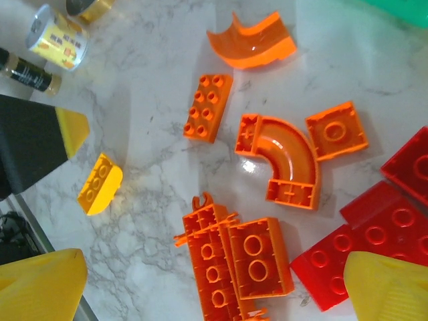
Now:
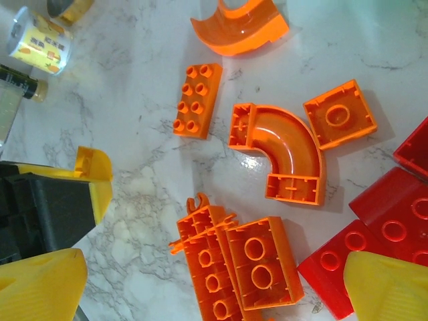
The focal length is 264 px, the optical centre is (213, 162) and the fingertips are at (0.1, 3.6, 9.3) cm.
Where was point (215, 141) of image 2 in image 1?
[222, 146]
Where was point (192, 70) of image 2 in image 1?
[205, 79]
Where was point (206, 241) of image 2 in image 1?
[208, 236]
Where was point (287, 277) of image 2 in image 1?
[281, 272]
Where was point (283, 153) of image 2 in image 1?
[284, 161]
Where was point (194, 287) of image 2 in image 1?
[195, 277]
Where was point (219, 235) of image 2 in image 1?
[221, 231]
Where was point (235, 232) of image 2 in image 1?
[236, 229]
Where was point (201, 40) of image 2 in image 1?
[215, 51]
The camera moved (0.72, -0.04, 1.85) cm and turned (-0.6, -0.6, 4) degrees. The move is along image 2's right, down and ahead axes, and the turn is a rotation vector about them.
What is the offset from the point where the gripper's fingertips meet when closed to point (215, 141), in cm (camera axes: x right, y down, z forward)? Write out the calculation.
In image 1: (222, 146)
Lens distortion: small
With the camera's turn undone = (222, 146) rotated by (0.6, 0.6, -4) degrees = (224, 143)
Parallax in x = 224 − 215 = 9 px, too small to triangulate
Depth ≈ 21.5 cm
Right of the camera = (x − centre x) × depth / focal length = (215 − 213) × 21.5 / 264 = 0.2 cm
Down from the camera = (y − centre y) × depth / focal length = (141 − 162) × 21.5 / 264 = -1.7 cm
From the fingertips = (right, down, depth) − fingertips = (0.2, -1.7, 21.5) − (0.1, 3.6, 9.3) = (0.1, -5.3, 12.2) cm
Would closing now pinch that exact spot? no
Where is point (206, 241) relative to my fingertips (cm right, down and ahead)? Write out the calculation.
In image 1: (208, 236)
Lens distortion: small
With the camera's turn undone = (208, 236) rotated by (0.6, 0.6, -4) degrees = (216, 233)
Parallax in x = 216 − 206 = 10 px
Pixels from centre = 216 − 213 = 3 px
Depth = (focal length × move right − pixels from centre × move ahead) / parallax = (264 × 0.72 − 3 × 1.85) / 10 = (190.08 − 5.55) / 10 = 184.53 / 10 = 18.5 cm
Right of the camera = (x − centre x) × depth / focal length = (206 − 213) × 18.5 / 264 = -0.5 cm
Down from the camera = (y − centre y) × depth / focal length = (241 − 162) × 18.5 / 264 = 5.5 cm
From the fingertips = (right, down, depth) − fingertips = (-0.5, 5.5, 18.5) − (0.1, 3.6, 9.3) = (-0.6, 1.9, 9.2) cm
Would closing now pinch that exact spot? no
